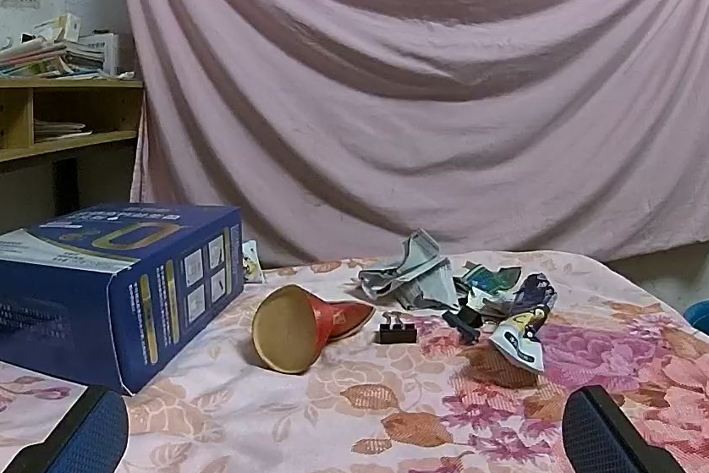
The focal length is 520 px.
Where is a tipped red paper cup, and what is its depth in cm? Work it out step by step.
Pixel: (299, 328)
Endpoints: (296, 374), (317, 296)
Size in the image = √((317 - 296)² + (374 - 296)²) = 81 px
Actual size ≈ 4.7 cm
Depth = focal length · actual size / size in the image = 520 · 4.7 / 81 = 30.2 cm
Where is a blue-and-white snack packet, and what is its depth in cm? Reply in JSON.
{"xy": [524, 337], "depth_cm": 30.0}
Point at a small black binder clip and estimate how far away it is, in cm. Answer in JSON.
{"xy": [394, 330], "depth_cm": 34.2}
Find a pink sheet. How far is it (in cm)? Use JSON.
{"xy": [447, 62], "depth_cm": 120.0}
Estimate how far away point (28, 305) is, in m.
0.26
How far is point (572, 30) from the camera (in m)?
1.15
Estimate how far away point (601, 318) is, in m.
0.40
